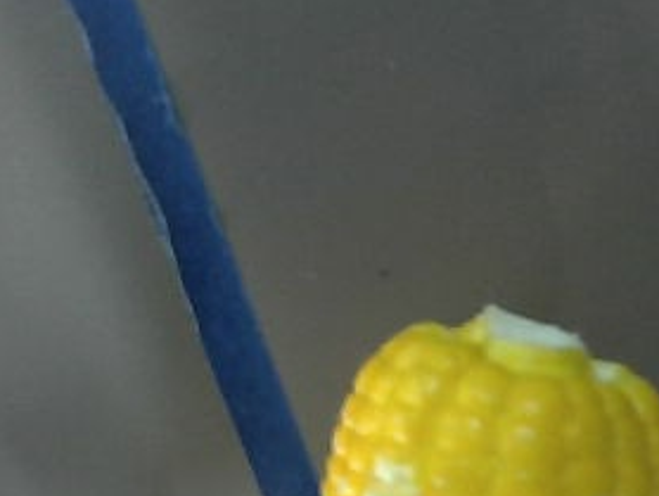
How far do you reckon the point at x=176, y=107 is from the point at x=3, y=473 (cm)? 6.9 centimeters
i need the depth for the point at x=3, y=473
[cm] 18.9 centimeters
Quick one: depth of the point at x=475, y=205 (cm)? 18.4 centimeters
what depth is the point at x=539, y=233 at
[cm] 18.4 centimeters
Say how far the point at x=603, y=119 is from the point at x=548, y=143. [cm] 1.0 centimeters
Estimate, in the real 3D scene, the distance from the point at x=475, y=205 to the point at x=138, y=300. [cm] 5.8 centimeters
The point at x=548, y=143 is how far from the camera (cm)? 18.3 centimeters
